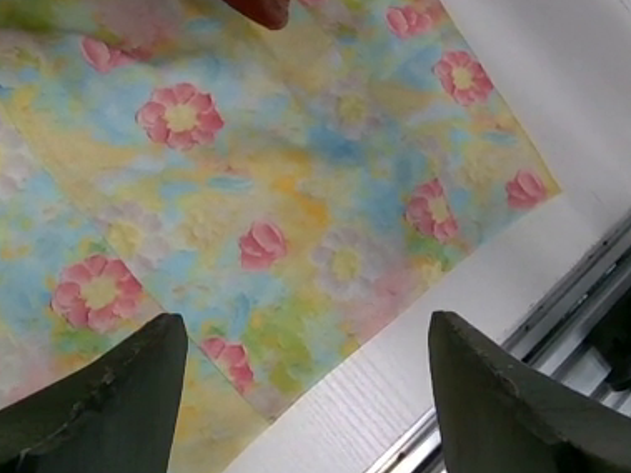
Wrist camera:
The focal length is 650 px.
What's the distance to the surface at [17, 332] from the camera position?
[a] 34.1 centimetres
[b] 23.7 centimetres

a

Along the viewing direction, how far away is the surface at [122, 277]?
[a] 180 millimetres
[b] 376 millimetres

b

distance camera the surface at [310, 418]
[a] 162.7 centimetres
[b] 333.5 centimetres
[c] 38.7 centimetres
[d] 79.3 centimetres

c

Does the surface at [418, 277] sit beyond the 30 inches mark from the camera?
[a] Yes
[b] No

b

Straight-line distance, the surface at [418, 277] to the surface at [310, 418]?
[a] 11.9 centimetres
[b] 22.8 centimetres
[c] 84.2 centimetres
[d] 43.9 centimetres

a

